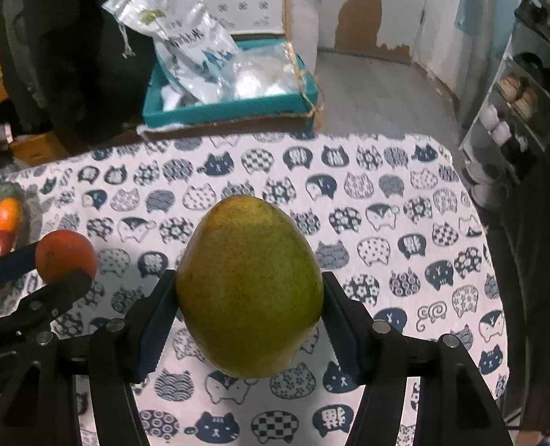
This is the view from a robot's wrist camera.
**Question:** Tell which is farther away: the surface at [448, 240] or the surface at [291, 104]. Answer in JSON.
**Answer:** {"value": "surface at [291, 104]"}

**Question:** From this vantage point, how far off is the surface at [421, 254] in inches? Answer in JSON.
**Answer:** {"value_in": 10.9}

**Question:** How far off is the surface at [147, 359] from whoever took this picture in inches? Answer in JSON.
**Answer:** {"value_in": 2.5}

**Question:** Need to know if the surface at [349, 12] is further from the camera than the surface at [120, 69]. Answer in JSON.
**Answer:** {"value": true}

